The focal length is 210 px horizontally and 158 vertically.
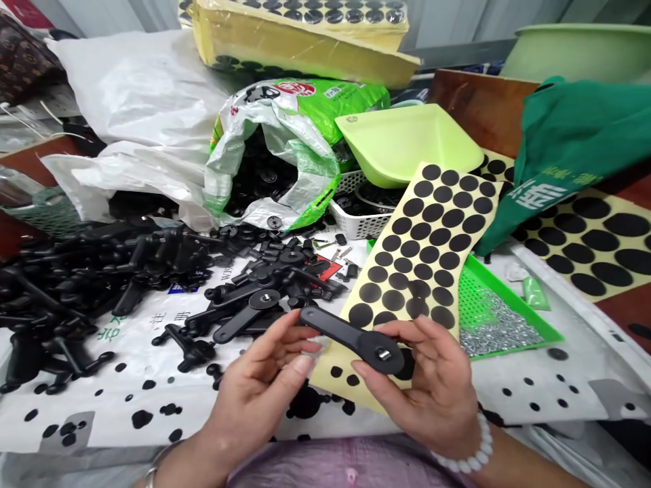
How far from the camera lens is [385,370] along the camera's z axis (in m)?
0.170

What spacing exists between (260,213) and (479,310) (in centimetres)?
44.1

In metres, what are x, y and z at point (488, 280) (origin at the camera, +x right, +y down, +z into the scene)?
(0.246, 0.074, 0.331)

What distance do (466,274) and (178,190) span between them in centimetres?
48.7

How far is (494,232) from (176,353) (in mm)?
514

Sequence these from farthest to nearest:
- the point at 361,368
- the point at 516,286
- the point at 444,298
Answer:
the point at 516,286 → the point at 444,298 → the point at 361,368

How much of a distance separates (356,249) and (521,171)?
285mm

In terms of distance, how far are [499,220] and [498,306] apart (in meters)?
0.163

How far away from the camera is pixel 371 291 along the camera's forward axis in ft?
0.980

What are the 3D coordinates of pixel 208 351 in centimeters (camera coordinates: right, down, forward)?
(-15.5, 18.8, 27.4)

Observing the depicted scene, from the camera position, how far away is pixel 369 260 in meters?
0.346

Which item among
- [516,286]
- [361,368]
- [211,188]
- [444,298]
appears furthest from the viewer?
[211,188]

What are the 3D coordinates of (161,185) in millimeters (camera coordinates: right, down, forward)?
(-240, -114, 298)

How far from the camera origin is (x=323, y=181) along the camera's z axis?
0.364 meters

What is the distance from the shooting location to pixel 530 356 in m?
0.271

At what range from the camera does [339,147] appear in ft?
1.408

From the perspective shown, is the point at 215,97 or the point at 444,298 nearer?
the point at 444,298

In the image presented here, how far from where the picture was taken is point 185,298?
35.8 cm

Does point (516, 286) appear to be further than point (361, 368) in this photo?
Yes

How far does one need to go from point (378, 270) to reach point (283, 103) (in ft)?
1.318

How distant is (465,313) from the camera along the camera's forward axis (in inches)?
11.97

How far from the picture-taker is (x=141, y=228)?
353 mm

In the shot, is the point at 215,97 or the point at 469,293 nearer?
the point at 469,293
